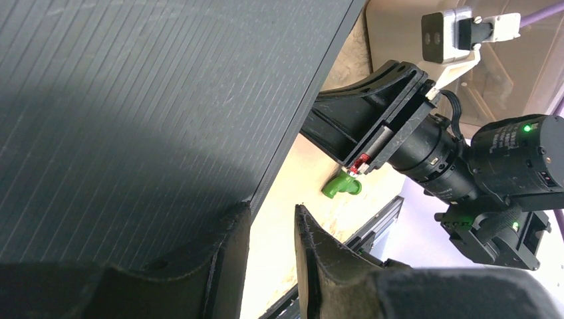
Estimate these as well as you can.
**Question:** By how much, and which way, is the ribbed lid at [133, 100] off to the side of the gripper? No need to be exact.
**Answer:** Should be 4 centimetres to the left.

